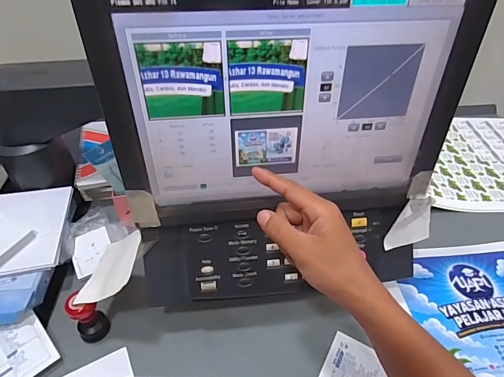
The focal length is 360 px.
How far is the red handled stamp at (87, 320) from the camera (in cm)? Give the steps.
Edges: (72, 293), (102, 339)
True span ≈ 7.1 cm
Span in pixels = √((102 − 72)² + (339 − 293)²) = 55 px
Distance from the camera = focal length × true span / span in pixels = 360 × 7.1 / 55 = 46.5 cm
